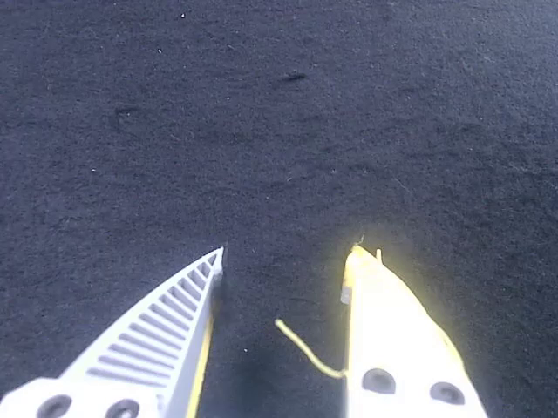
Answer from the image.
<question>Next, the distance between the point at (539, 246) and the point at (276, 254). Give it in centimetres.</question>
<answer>14.7 cm</answer>
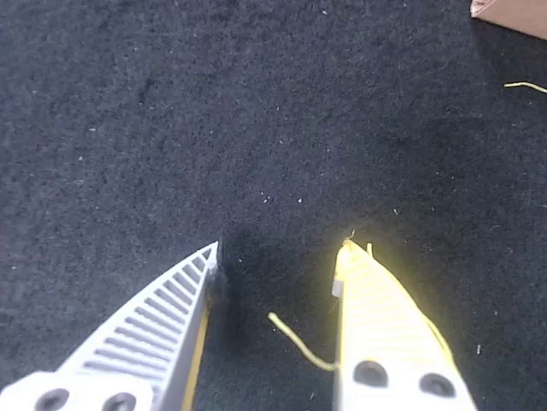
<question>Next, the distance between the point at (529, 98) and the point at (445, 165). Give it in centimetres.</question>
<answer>4.3 cm</answer>
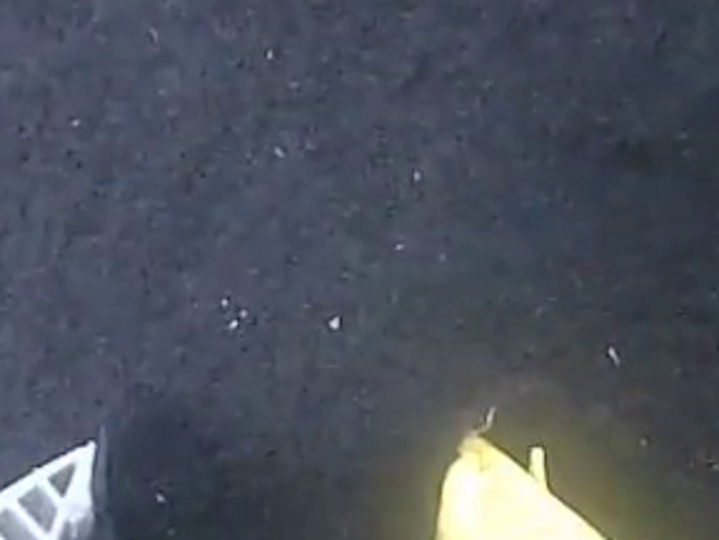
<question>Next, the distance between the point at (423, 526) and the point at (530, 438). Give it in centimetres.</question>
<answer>1.7 cm</answer>
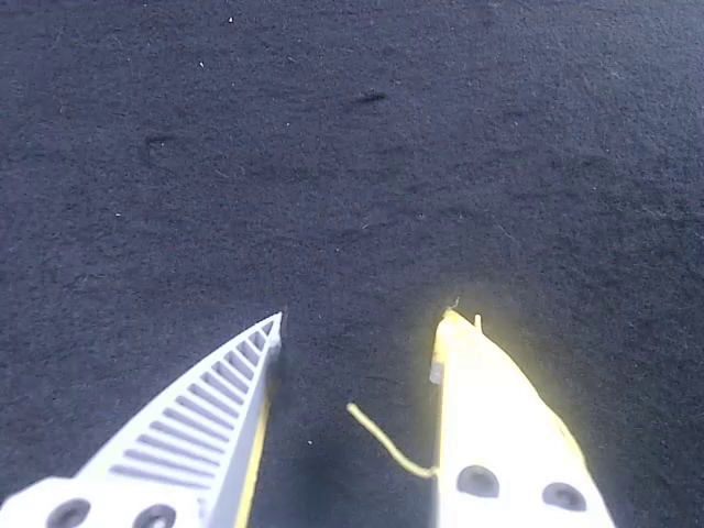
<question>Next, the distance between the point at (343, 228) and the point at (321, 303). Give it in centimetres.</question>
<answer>3.4 cm</answer>
